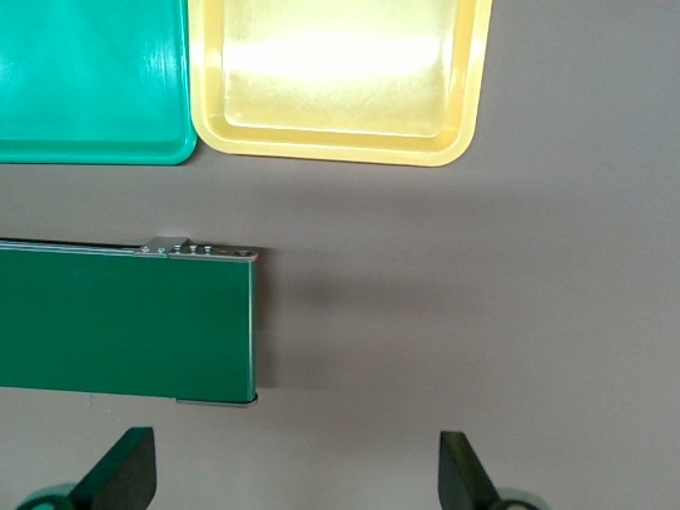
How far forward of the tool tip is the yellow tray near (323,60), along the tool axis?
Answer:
32 cm.
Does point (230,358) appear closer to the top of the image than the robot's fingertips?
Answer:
Yes.
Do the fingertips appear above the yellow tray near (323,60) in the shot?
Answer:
No.
